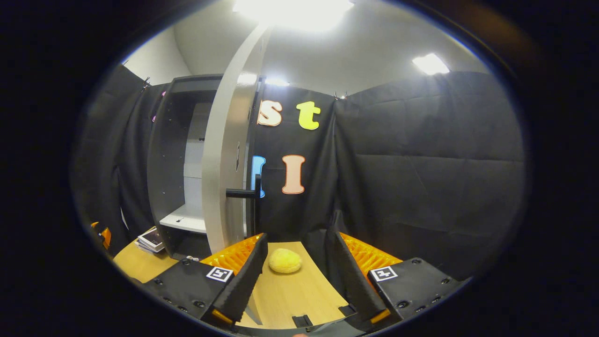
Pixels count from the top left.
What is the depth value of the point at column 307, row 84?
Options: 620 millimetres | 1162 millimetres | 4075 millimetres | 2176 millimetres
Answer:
1162 millimetres
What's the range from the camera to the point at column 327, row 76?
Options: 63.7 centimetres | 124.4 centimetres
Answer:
124.4 centimetres
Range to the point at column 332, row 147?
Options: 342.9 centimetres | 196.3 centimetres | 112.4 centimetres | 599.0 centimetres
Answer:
112.4 centimetres
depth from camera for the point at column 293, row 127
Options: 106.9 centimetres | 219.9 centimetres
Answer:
106.9 centimetres
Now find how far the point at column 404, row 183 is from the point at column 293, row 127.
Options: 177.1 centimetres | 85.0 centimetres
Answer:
85.0 centimetres
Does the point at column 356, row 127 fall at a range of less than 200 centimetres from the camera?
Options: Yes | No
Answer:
Yes
